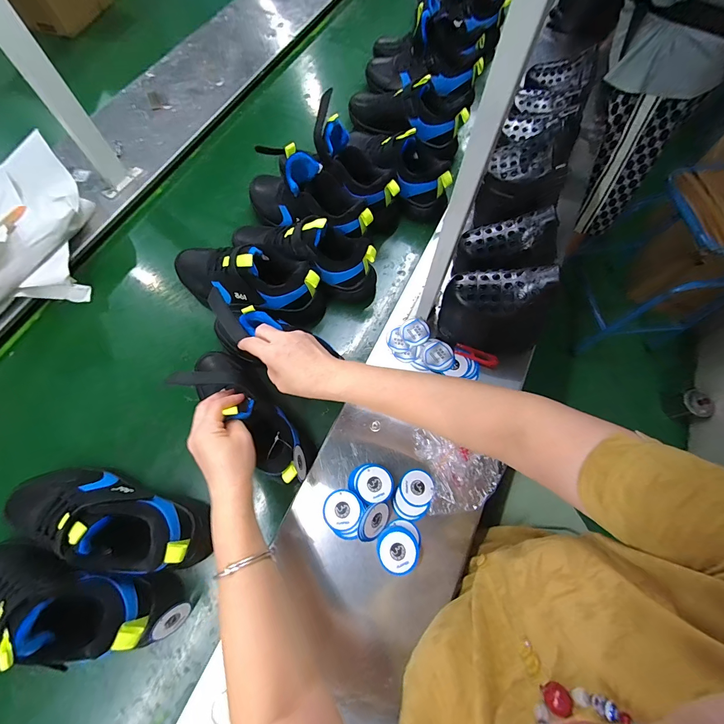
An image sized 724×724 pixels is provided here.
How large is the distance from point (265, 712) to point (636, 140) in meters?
1.29

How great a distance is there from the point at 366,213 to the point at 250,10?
86.7 centimetres

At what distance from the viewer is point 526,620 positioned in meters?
0.27

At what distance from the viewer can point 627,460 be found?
24.3cm

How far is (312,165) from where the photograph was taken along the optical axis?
21.81 inches

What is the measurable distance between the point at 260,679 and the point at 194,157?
903 mm

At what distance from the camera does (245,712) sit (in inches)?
11.19

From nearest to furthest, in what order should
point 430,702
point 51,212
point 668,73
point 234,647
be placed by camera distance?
1. point 430,702
2. point 234,647
3. point 51,212
4. point 668,73

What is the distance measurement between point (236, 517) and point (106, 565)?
0.19m

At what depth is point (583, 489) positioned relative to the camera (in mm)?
262

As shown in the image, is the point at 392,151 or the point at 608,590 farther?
the point at 392,151

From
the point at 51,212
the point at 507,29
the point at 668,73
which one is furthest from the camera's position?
the point at 668,73

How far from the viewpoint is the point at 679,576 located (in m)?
0.19

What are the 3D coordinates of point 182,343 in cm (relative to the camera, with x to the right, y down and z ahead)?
(-31.2, -3.2, 57.2)

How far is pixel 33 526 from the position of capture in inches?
16.25

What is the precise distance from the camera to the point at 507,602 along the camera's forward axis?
0.974 ft

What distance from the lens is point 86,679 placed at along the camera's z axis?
40.4cm

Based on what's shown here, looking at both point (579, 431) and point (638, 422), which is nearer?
point (579, 431)

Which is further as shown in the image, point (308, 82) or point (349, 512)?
point (308, 82)

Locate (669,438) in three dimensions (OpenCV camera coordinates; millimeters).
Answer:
(1243, 308, 1327)

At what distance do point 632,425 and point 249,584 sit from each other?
1679 mm

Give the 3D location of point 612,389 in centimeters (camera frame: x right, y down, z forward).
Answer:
(112.1, 12.2, 146.8)

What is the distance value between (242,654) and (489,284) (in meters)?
0.51
